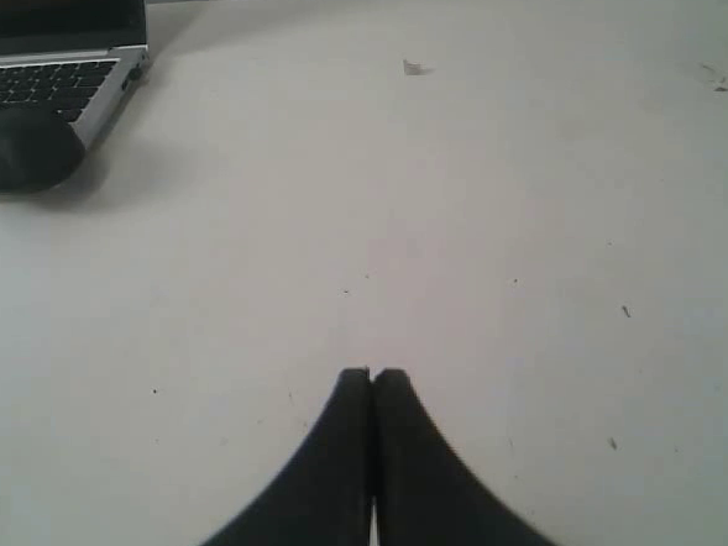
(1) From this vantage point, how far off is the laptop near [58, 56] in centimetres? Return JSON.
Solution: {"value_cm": 51.6}
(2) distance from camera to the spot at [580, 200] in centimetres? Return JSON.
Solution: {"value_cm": 36.9}
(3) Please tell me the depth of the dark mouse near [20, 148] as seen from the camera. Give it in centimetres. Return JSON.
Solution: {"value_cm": 35.5}
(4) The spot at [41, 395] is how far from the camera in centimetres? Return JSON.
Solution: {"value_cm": 28.1}
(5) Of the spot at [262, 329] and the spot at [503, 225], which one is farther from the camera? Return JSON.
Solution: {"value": "spot at [503, 225]"}
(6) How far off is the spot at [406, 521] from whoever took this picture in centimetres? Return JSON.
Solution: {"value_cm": 7.0}
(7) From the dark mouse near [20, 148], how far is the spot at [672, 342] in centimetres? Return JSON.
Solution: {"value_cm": 36.5}
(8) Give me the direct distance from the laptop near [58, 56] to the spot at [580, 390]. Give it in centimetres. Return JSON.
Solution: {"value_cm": 49.2}
